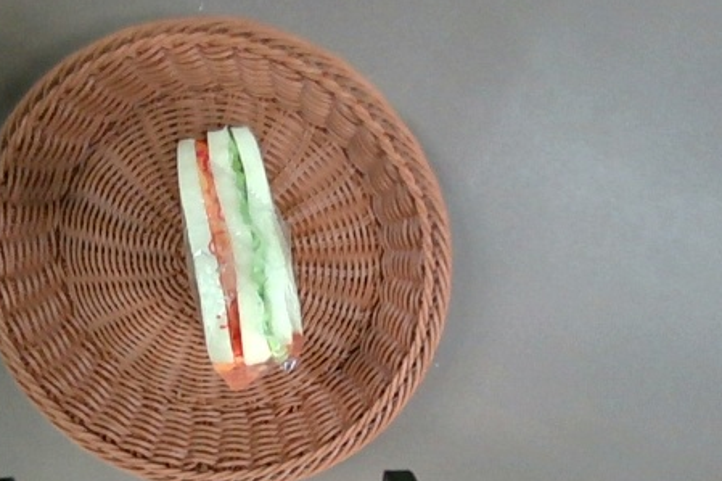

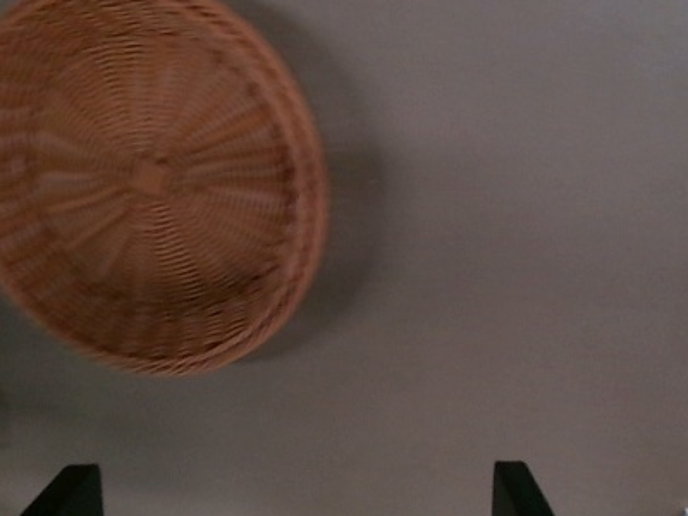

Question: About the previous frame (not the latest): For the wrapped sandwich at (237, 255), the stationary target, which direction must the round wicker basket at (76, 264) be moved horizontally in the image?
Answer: right

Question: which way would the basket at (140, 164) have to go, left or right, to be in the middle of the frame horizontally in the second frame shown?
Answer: right

